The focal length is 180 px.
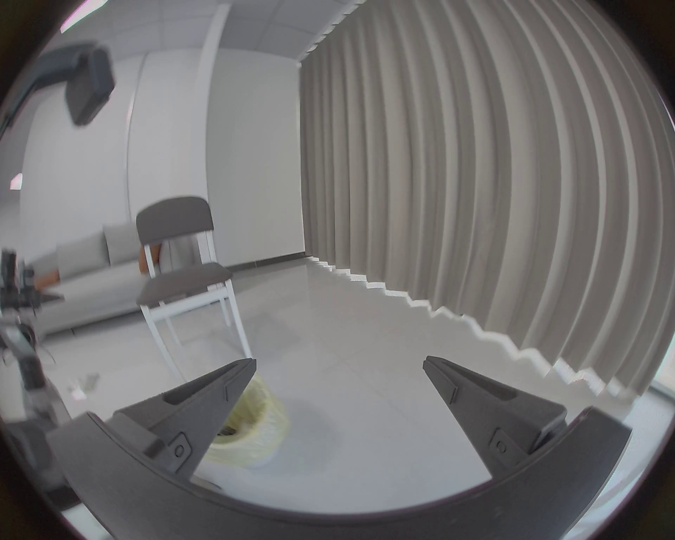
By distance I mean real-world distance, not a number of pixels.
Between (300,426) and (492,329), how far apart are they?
1093 mm

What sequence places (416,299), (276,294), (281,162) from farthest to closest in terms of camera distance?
(281,162), (276,294), (416,299)

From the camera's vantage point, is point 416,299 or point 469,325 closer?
point 469,325

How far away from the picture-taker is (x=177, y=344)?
0.812 meters

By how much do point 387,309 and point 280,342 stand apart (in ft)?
2.379

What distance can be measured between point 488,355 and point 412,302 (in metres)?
0.643

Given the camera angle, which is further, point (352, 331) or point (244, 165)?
point (244, 165)

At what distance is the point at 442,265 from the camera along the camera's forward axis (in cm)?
101.6

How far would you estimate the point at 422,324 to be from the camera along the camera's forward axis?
3.379 ft

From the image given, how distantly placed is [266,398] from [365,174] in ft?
5.308

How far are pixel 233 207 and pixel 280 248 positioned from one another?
769 millimetres

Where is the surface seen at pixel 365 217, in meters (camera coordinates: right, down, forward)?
(0.251, -0.465, 1.573)

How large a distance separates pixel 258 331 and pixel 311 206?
5.428 feet

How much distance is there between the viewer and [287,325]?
1067mm

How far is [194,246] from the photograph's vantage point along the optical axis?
3.804ft

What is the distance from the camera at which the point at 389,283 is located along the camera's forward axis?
1417 mm

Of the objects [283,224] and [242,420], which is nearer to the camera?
[242,420]

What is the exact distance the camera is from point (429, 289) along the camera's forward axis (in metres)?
1.166

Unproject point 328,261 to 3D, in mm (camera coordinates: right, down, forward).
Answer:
(-103, -95, 2101)

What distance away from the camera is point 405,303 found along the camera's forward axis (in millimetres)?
1275

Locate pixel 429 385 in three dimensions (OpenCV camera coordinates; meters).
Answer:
(0.381, 0.477, 0.624)

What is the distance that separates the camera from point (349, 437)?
1.505ft

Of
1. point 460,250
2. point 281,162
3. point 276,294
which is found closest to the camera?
point 460,250
